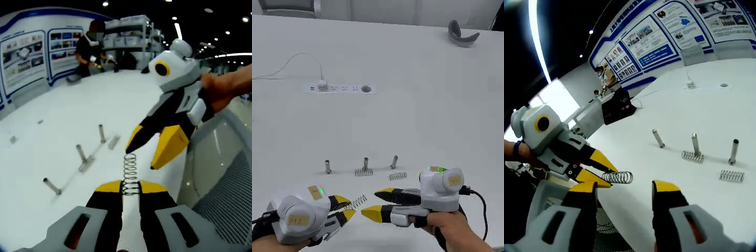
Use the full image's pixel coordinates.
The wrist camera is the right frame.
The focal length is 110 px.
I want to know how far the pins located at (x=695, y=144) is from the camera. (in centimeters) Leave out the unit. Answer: 19
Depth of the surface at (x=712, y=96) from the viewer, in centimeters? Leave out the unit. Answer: 32
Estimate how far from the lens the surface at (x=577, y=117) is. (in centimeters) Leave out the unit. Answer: 133
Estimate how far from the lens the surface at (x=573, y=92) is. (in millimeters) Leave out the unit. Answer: 3956
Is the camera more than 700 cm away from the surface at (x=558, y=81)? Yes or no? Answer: No
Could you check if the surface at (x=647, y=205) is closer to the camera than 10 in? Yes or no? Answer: Yes
